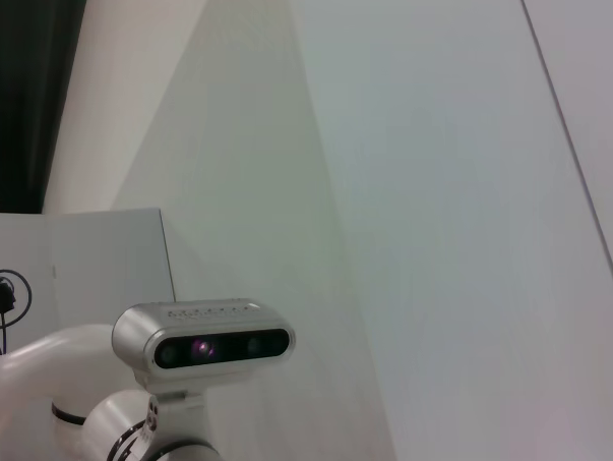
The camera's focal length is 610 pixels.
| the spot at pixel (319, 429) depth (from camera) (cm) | 136 |
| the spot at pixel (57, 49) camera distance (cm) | 410 |
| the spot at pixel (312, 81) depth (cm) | 104 |
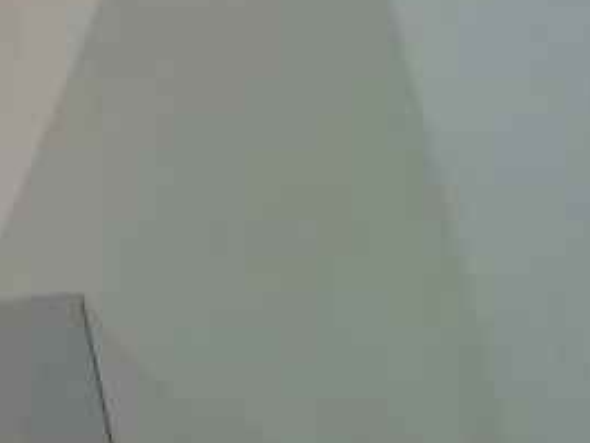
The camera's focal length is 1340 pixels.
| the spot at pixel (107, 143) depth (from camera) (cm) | 212 |
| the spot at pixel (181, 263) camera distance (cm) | 184 |
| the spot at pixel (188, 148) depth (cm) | 178 |
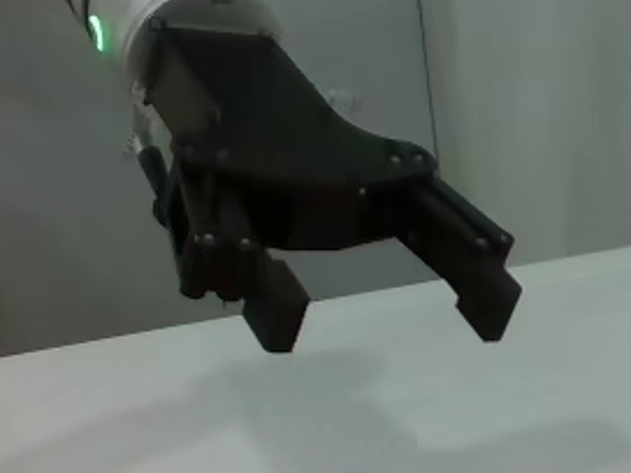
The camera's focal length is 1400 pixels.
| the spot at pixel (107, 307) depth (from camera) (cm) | 230 |
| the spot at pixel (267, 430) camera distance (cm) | 68 |
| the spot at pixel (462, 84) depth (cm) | 213 |
